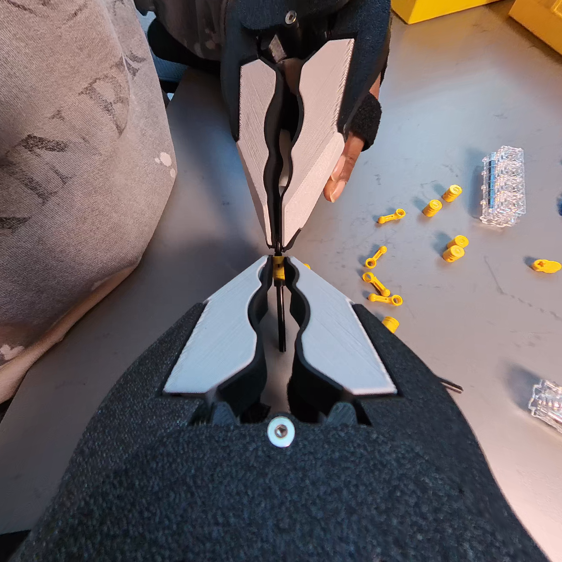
What distance is there between the grey patterned sleeve at [76, 152] and the small yellow plastic connector sleeve at [278, 267] (cm)? Number only.
=> 13.3
For the log: distance between the black fingerless glove at [365, 121] and the grey tabletop at [456, 349] (cm)? Number only.
=> 15.6
For the grey tabletop at [456, 349] and the grey patterned sleeve at [76, 152], which is farther from the camera?
=> grey tabletop
Need depth of the black fingerless glove at [365, 121] from the camera. Give it in cm. Number only.
=> 13.7
the depth at the small yellow plastic connector sleeve at [278, 267] (cm)? Number only.
=> 14.5
